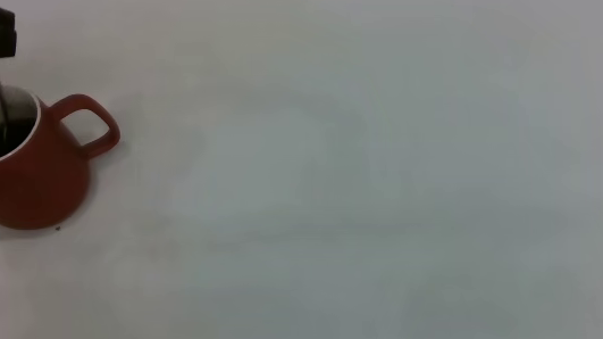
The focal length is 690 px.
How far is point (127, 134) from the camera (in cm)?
61.8
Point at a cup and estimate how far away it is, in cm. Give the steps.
Pixel: (44, 181)
Edge pixels: (59, 100), (59, 223)
Apparent size = 223 - 100 = 123 px
Actual size ≈ 9.9 cm
Depth = focal length * actual size / apparent size = 690 * 9.9 / 123 = 55.5 cm
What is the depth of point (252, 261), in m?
0.552
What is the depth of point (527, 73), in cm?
63.8
